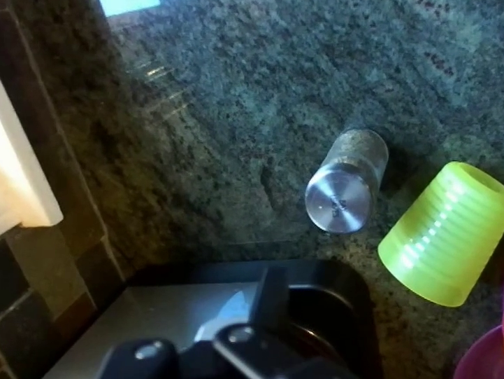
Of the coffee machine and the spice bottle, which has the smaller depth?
the spice bottle
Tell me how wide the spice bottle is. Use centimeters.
4.1 cm
